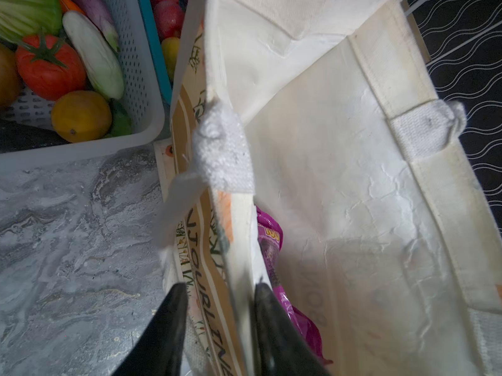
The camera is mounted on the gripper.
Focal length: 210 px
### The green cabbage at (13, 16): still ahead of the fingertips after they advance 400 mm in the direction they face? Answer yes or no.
no

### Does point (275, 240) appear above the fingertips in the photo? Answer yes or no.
yes

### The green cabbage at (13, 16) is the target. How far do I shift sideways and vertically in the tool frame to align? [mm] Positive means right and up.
[-243, 135]

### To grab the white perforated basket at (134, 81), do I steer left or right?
left

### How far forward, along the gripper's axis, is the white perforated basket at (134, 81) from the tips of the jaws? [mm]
252

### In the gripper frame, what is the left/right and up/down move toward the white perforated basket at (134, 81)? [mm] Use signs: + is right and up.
[-115, 66]

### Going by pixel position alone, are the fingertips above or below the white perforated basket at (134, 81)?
below

